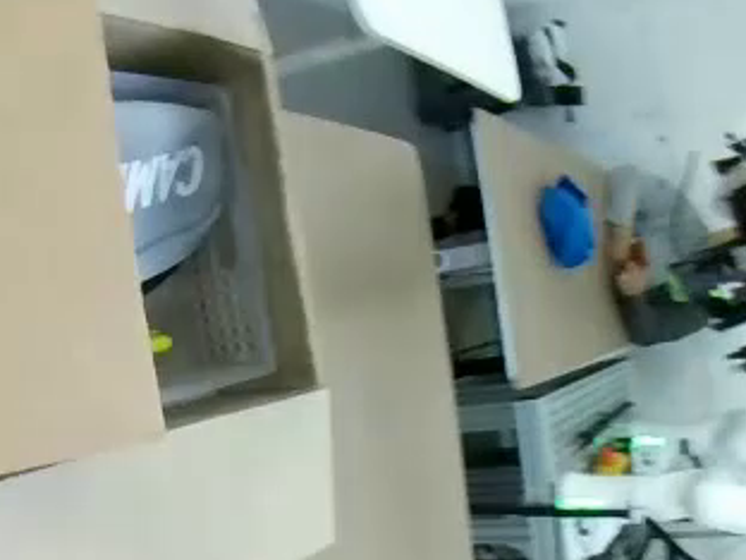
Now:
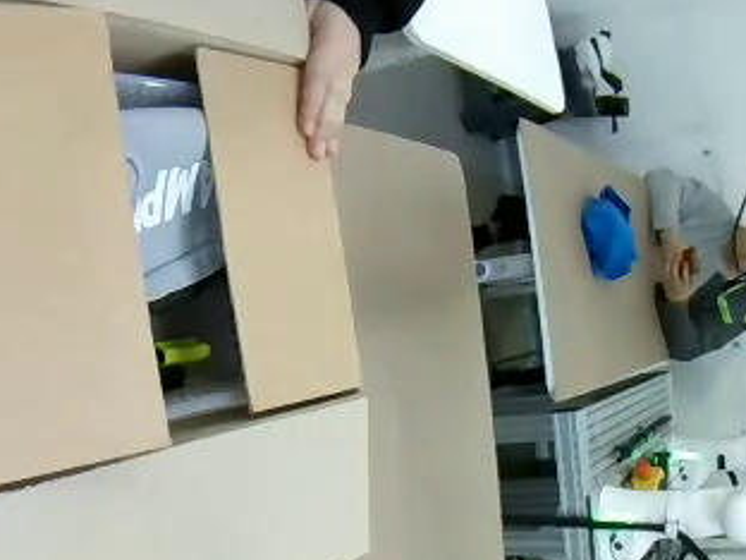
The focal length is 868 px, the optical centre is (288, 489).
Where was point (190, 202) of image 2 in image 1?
[150, 195]
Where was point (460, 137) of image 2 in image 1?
[414, 128]
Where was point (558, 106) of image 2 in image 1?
[513, 96]
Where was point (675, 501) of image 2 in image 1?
[639, 486]
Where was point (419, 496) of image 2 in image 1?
[384, 486]
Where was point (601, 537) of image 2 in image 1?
[566, 523]
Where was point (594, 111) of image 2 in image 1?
[549, 100]
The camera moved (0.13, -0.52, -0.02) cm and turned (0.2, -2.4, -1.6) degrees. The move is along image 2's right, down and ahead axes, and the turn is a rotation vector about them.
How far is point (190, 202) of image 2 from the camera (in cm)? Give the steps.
Match in image 1: (150, 195)
Lens distortion: too large to triangulate
Depth by eye ≈ 52.8 cm
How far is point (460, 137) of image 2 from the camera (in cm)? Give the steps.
Match in image 1: (414, 128)
Lens distortion: too large to triangulate
Depth by eye ≈ 293.6 cm
